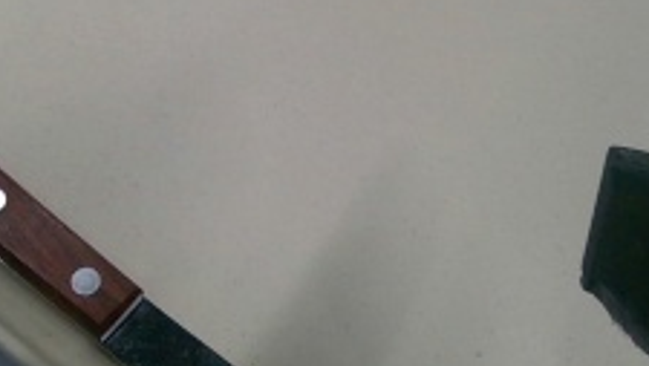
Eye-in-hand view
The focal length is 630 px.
Pixel (500, 361) has a depth from the camera of one hundred fifty-six millimetres.
Relative to the camera, pixel (361, 304) sits at a depth of one hundred fifty-three millimetres.
In the real scene, pixel (361, 304) and pixel (607, 90) are separated by one hundred seventeen millimetres, point to point.
For pixel (621, 229) versus pixel (434, 226), the deeper object is pixel (434, 226).
